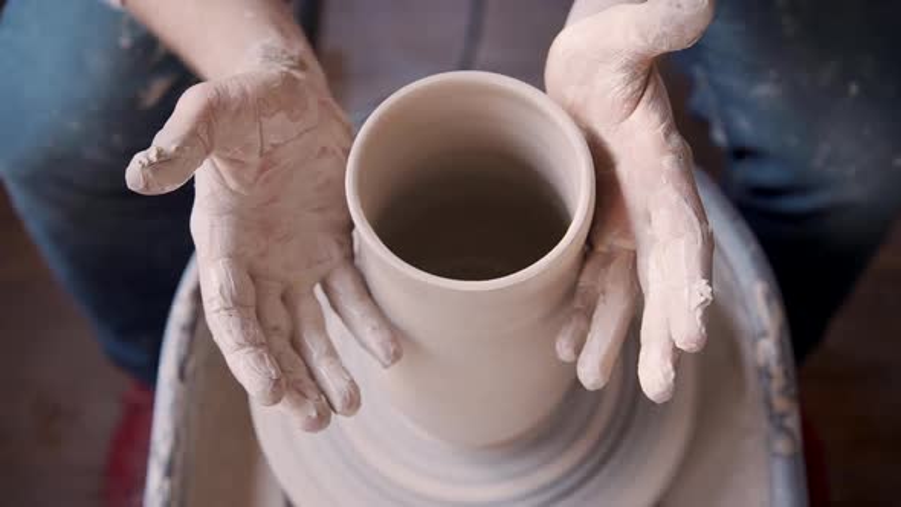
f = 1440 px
Prompt: checking depth order, the spot at pixel (581,162) or the spot at pixel (202,422) nearer the camera?
Response: the spot at pixel (581,162)

Prompt: Quick one: depth of the pot rim seen at (535,101)? In inches, please.
Response: 25.1 inches

Prompt: Please tell me the depth of the spot at pixel (316,379) as seen from the camera. In inches, please.
Response: 27.4 inches

